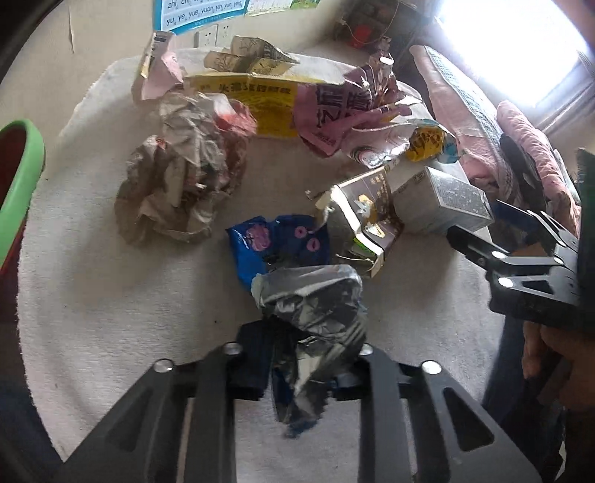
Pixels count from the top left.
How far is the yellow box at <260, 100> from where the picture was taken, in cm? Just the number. 15.2
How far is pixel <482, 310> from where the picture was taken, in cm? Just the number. 19.7
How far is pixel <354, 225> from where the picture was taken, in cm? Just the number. 11.8
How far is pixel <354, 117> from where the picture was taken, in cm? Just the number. 13.7
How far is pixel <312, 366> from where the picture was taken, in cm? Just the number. 7.3
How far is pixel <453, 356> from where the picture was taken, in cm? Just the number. 16.4
